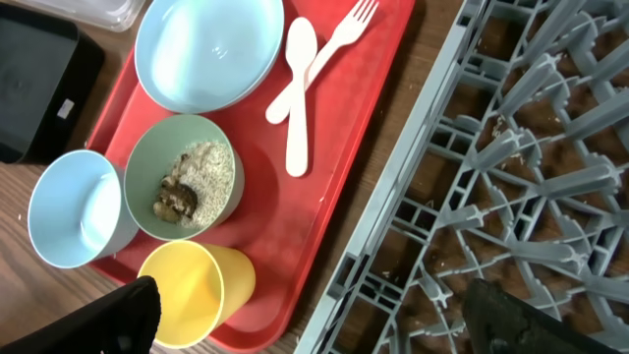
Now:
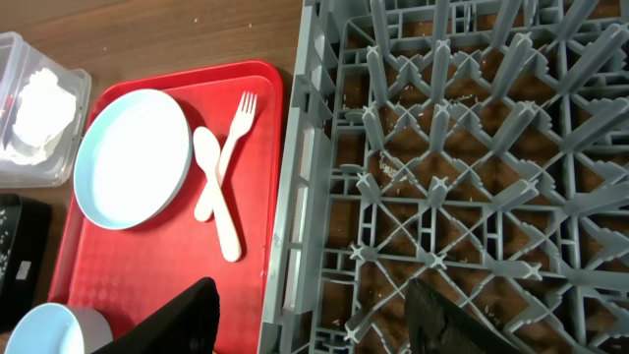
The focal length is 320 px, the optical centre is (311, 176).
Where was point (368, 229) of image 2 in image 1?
[459, 194]
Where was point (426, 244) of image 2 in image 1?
[517, 231]
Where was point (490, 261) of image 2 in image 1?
[588, 274]
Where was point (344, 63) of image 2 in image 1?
[498, 0]
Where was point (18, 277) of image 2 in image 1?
[59, 114]
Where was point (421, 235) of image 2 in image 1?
[517, 220]
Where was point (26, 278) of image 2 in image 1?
[66, 118]
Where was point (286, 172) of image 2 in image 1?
[425, 99]
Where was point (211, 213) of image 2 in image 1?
[286, 118]
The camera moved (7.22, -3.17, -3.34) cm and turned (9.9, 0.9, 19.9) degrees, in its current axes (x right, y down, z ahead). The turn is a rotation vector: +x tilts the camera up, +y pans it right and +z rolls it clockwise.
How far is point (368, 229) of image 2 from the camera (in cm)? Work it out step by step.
Match in image 1: (459, 194)
Lens distortion: small
Corrected for the turn = (459, 194) rotated by (-9.9, -0.9, -19.9) degrees = (461, 198)
Disparity in x = 461 - 368 = 93 px
Pixels from centre = 461 - 311 = 150 px
Depth = (focal length * move right - pixels from centre * move ahead) / disparity = (320 * 7.22 - 150 * (-3.34)) / 93 = (2310.4 - (-501)) / 93 = 2811.4 / 93 = 30.2 cm
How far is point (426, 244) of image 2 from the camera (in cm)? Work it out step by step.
Match in image 1: (517, 231)
Lens distortion: small
Corrected for the turn = (517, 231) rotated by (-9.9, -0.9, -19.9) degrees = (531, 213)
Disparity in x = 531 - 426 = 105 px
Pixels from centre = 531 - 311 = 220 px
Depth = (focal length * move right - pixels from centre * move ahead) / disparity = (320 * 7.22 - 220 * (-3.34)) / 105 = (2310.4 - (-734.8)) / 105 = 3045.2 / 105 = 29.0 cm
